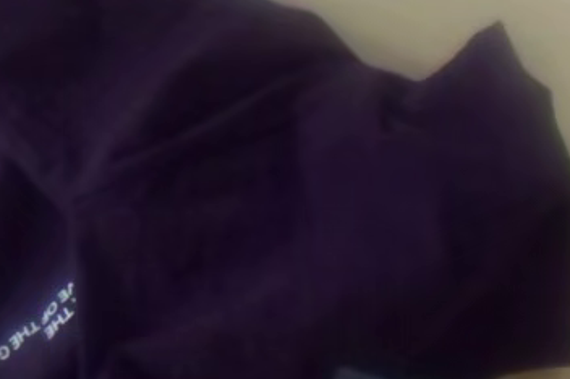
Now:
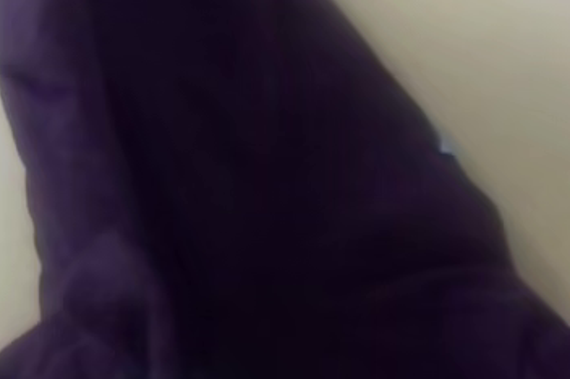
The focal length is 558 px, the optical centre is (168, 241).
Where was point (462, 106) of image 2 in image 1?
out of view
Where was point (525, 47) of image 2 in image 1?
out of view
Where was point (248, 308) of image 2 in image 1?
[86, 184]
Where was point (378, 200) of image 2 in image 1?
[180, 42]
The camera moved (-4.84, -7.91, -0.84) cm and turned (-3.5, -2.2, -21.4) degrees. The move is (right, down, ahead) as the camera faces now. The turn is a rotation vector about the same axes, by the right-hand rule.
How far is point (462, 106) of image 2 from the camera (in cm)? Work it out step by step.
Same point in image 1: out of view, so can't triangulate
Depth ≈ 31.8 cm
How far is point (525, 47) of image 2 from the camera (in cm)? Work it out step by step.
Same point in image 1: out of view, so can't triangulate
Depth ≈ 33.2 cm
